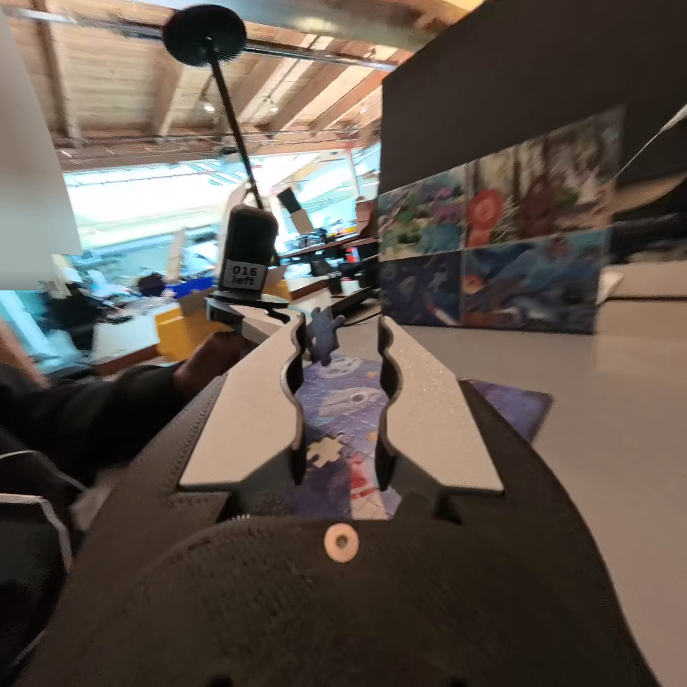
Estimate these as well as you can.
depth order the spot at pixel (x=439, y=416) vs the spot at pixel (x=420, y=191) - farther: spot at pixel (x=420, y=191)
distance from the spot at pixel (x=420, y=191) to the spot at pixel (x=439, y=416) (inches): 17.6
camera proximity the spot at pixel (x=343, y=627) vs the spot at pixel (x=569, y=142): spot at pixel (x=343, y=627)
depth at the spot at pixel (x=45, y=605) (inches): 7.2
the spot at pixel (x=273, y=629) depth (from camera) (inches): 1.6
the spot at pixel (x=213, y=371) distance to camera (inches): 11.3
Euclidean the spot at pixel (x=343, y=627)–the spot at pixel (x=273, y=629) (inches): 0.4
